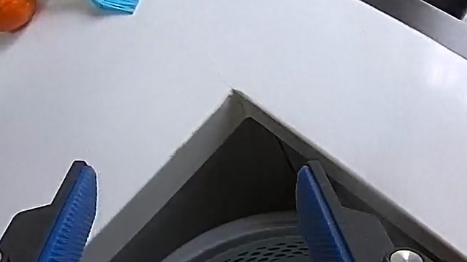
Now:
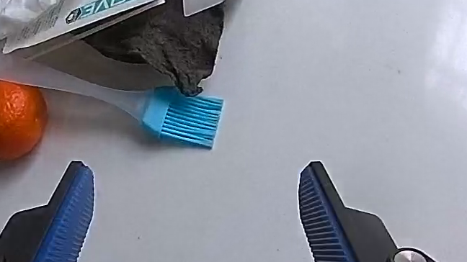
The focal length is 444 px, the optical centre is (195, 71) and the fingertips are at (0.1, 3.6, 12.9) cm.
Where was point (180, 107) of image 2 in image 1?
out of view
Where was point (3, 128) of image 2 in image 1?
[5, 4]
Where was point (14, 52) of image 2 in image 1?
out of view
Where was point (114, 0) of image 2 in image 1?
out of view
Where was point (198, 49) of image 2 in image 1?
out of view
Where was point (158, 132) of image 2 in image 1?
[101, 5]
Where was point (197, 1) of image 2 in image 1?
out of view
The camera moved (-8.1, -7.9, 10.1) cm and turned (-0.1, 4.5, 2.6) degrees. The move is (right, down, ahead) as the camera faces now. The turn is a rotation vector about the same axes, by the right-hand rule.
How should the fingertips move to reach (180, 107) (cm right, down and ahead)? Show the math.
Same point in image 1: out of view, so can't triangulate
Depth ≈ 22.8 cm
Right of the camera = (x - centre x) * depth / focal length = (180 - 195) * 22.8 / 444 = -0.8 cm
Down from the camera = (y - centre y) * depth / focal length = (107 - 71) * 22.8 / 444 = 1.8 cm
From the fingertips = (right, down, depth) - fingertips = (-0.8, 1.8, 22.8) - (0.1, 3.6, 12.9) = (-0.9, -1.8, 9.9) cm
Between the fingers? no
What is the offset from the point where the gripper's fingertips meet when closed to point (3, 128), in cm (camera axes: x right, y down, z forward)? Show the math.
Same point in image 1: (5, 4)
Lens distortion: too large to triangulate
Depth ≈ 22.3 cm
Right of the camera ≈ -10.4 cm
Down from the camera ≈ 3.1 cm
From the fingertips = (right, down, depth) - fingertips = (-10.4, 3.1, 22.3) - (0.1, 3.6, 12.9) = (-10.5, -0.5, 9.4) cm
Between the fingers? no
